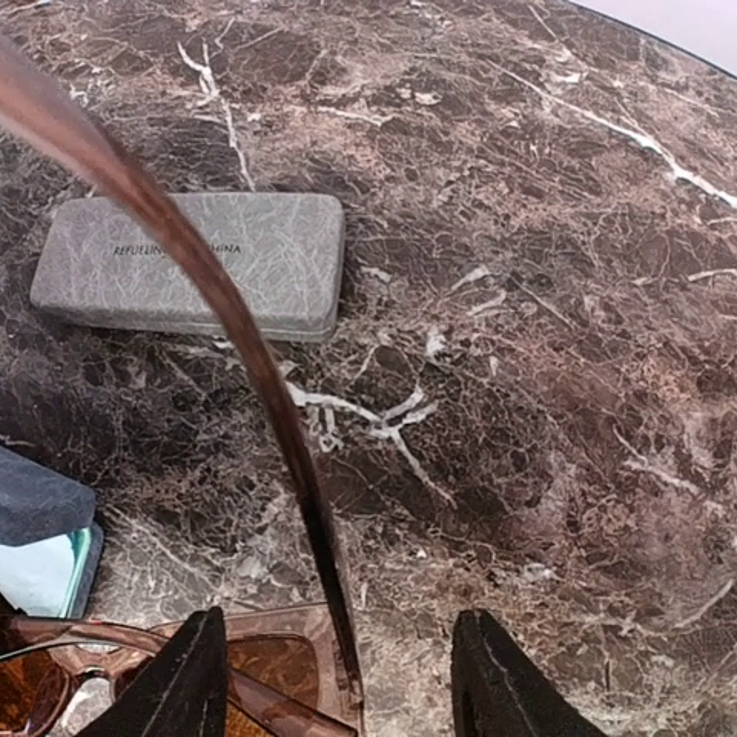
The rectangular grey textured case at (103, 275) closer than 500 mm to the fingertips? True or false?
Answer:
True.
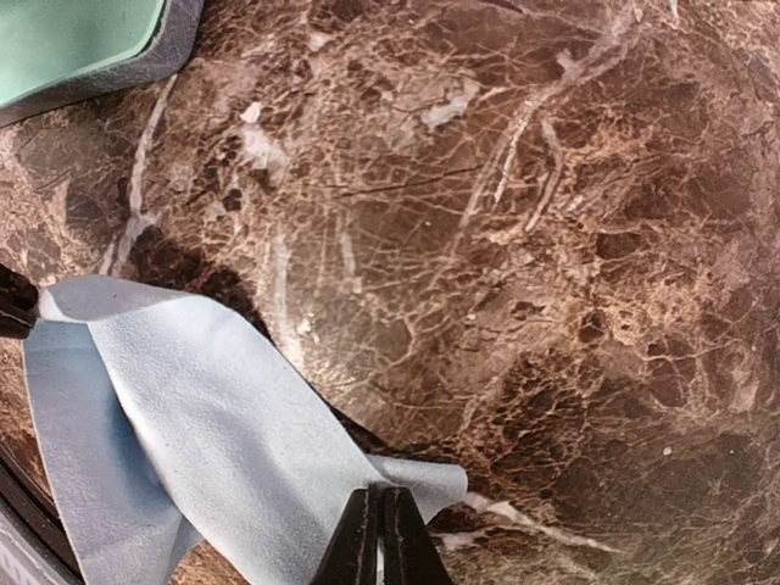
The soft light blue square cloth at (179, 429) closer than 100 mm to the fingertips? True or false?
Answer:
True.
